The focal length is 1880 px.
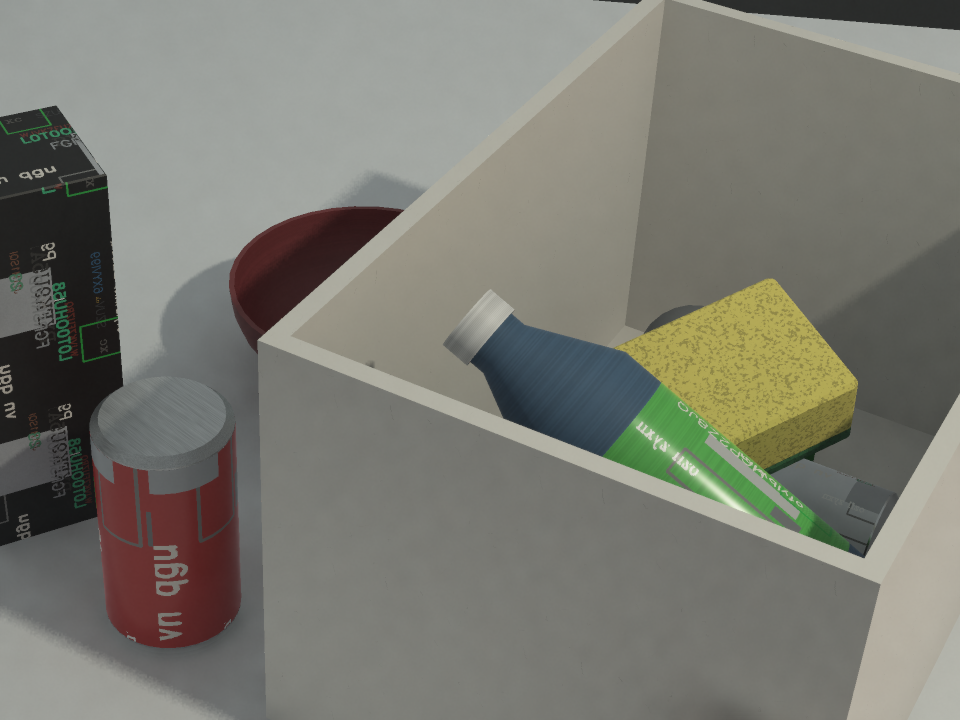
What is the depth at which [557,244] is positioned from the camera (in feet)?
3.236

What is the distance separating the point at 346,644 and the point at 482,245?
203 millimetres

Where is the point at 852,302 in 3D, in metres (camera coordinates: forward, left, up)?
(1.048, -0.208, 0.032)

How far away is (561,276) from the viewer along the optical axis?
100.8 centimetres

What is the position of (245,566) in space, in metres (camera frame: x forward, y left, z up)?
(0.959, 0.119, -0.105)

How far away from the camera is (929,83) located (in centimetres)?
95.7

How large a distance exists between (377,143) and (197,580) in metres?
0.490

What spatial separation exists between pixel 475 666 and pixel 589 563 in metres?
0.093

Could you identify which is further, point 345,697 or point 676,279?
point 676,279

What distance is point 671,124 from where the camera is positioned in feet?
3.433

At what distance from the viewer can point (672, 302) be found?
1111 millimetres

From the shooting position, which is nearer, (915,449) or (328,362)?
(328,362)

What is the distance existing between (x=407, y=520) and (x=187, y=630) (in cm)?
19.1

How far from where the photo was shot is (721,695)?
72.1 centimetres

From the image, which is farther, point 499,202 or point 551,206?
point 551,206

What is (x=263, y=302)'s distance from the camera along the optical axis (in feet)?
3.602

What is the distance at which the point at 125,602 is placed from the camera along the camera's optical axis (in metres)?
0.893
